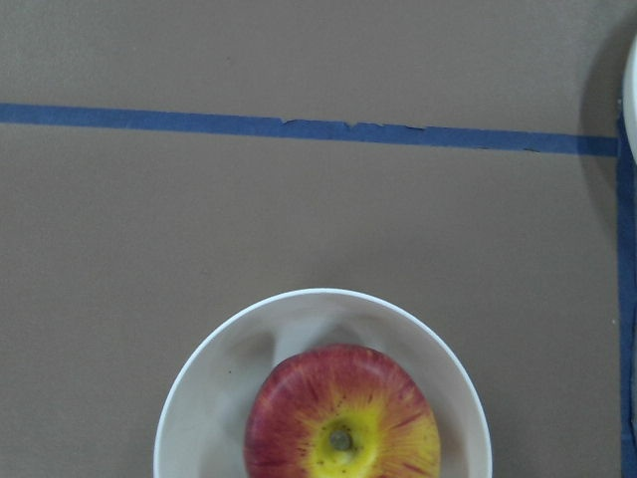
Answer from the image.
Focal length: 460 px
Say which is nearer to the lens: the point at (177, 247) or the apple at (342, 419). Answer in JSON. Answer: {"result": "apple at (342, 419)"}
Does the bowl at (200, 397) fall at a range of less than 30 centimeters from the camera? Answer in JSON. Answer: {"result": true}
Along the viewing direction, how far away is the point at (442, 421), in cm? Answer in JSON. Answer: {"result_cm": 18.5}
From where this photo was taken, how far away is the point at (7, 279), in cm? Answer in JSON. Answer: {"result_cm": 21.3}
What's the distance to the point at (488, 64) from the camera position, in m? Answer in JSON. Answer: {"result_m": 0.225}
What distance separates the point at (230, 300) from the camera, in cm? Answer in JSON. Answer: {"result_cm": 21.2}
